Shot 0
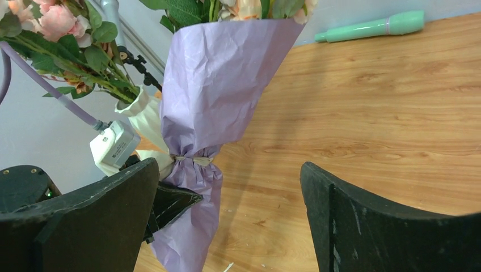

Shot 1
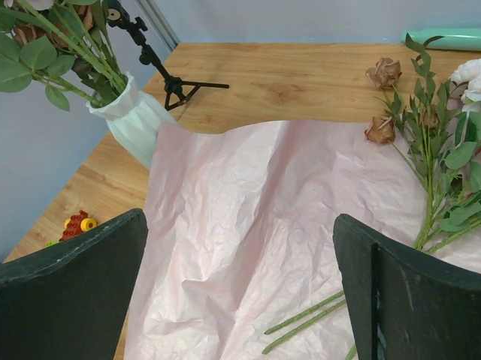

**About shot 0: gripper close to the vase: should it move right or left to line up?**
Left.

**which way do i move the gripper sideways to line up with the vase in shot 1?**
Left.

